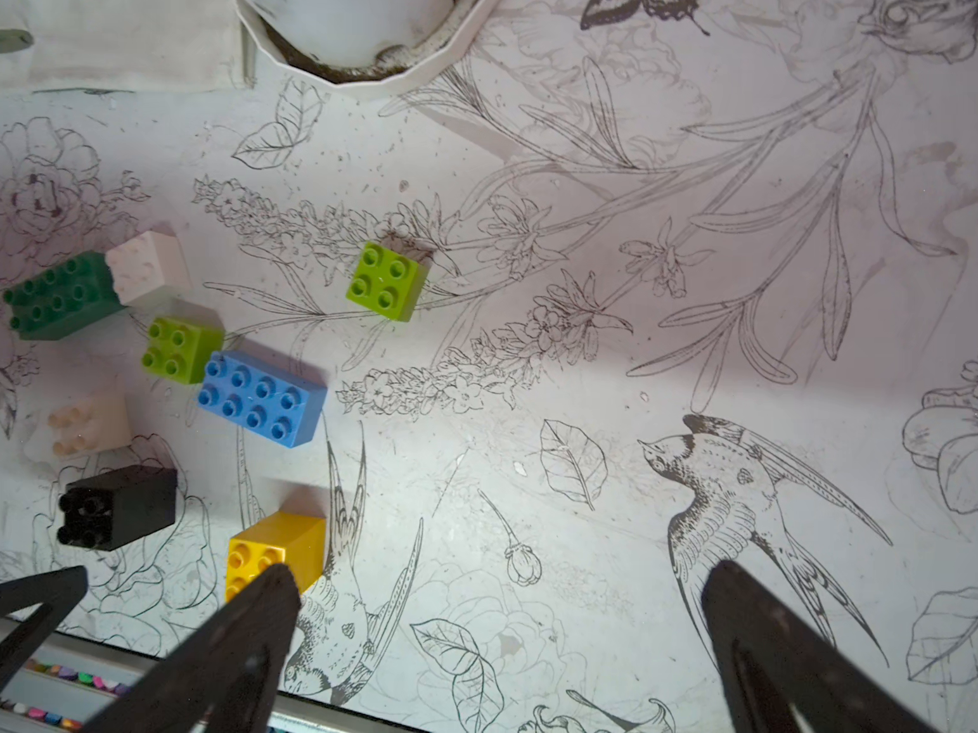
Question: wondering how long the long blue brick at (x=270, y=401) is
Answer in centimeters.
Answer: 6.7 cm

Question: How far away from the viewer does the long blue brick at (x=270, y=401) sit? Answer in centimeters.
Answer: 23.7 cm

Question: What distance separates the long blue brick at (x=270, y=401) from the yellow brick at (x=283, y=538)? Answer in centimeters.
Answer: 6.8 cm

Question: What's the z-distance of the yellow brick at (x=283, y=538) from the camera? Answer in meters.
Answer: 0.224 m

